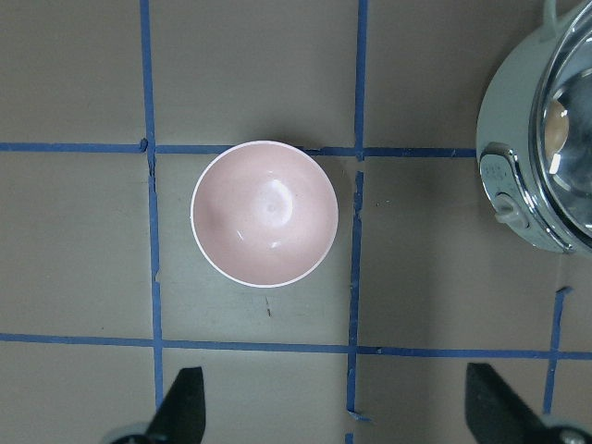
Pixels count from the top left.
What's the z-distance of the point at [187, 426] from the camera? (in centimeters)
12.5 cm
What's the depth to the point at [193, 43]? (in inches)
18.5 in
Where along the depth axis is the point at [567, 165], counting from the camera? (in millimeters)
437 mm
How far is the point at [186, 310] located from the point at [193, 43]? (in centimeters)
30.7 cm
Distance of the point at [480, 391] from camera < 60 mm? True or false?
False
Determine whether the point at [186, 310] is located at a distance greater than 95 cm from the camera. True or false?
False
